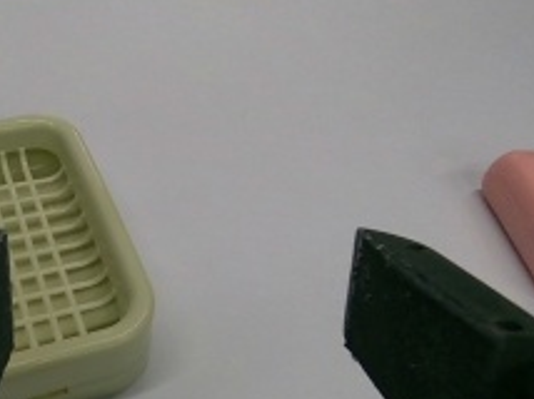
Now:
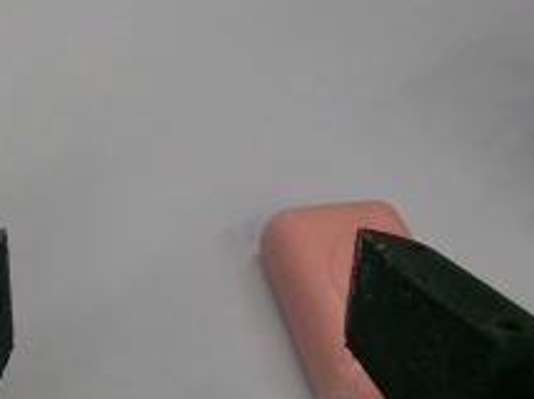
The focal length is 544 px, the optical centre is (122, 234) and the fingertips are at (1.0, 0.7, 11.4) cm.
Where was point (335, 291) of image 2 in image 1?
out of view
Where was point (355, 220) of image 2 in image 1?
out of view
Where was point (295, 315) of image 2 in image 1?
[526, 224]
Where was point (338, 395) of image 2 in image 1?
out of view
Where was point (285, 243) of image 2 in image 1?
[517, 174]
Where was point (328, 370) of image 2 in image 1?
out of view
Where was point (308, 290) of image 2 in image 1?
out of view
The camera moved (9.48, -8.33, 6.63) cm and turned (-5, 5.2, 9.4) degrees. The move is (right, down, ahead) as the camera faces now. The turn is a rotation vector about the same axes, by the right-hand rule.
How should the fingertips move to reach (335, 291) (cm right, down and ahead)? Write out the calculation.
Same point in image 1: out of view, so can't triangulate
Depth: about 18.3 cm
Right of the camera = (x - centre x) * depth / focal length = (335 - 122) * 18.3 / 544 = 7.2 cm
Down from the camera = (y - centre y) * depth / focal length = (291 - 234) * 18.3 / 544 = 1.9 cm
Offset = (right, down, depth) - fingertips = (7.2, 1.9, 18.3) - (1.0, 0.7, 11.4) = (6.2, 1.2, 6.9) cm
Between the fingers? no
